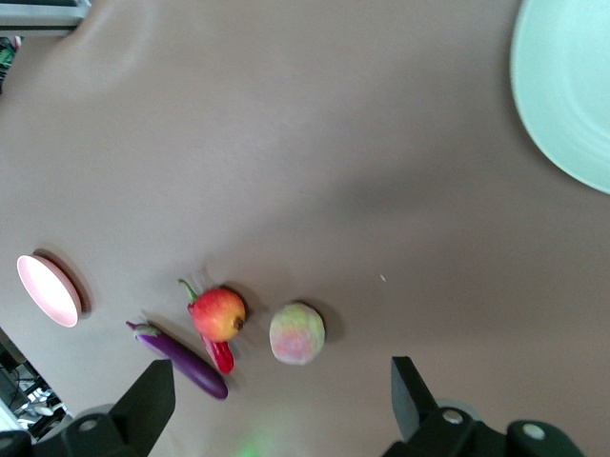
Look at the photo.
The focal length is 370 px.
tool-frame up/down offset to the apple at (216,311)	Down: 9.9 centimetres
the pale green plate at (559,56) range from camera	26.5 centimetres
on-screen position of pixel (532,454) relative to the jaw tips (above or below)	Below
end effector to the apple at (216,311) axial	35.6 centimetres
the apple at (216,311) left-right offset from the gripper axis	Left: 11.5 centimetres
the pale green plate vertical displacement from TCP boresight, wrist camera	Up: 17.3 centimetres
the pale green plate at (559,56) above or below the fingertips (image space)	Above
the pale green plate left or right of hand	Right
